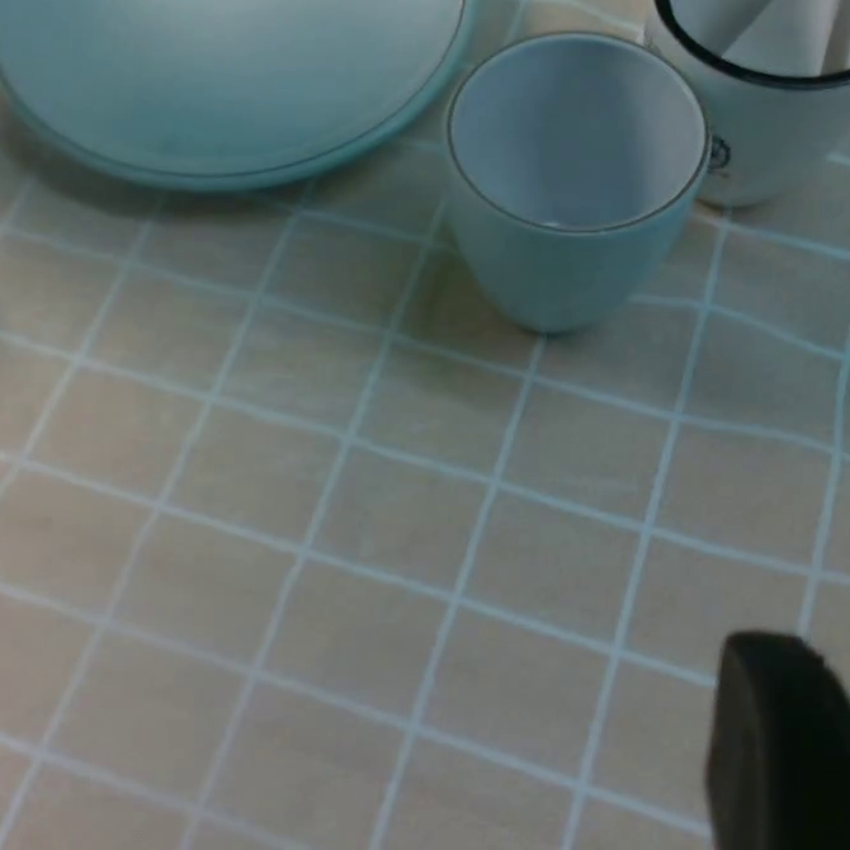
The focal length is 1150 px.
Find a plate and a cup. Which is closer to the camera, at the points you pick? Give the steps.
Plate: pixel (213, 61), depth ≈ 43.0 cm
Cup: pixel (580, 147), depth ≈ 35.6 cm
Compare the depths: 35.6 < 43.0
Closer: cup
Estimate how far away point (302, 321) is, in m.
0.381
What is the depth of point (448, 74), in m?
0.410
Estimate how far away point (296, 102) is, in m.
0.416
